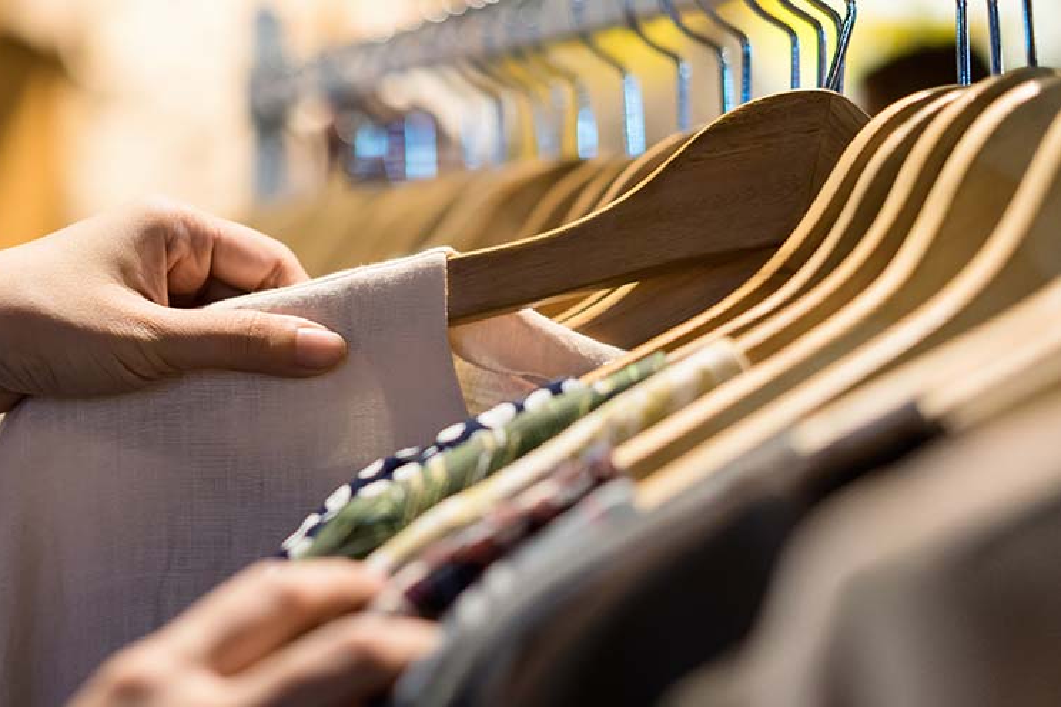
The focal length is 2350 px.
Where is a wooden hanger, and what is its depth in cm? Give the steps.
Location: (675, 210)
Endpoints: (448, 314), (864, 120)
Apparent size = sqrt((864 - 448)**2 + (314 - 120)**2) = 459 px
Real size ~ 18.0 cm
Distance = focal length * real size / apparent size = 2350 * 18.0 / 459 = 92.2 cm
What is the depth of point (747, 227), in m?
0.926
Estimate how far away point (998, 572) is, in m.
0.617
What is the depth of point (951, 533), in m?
0.617
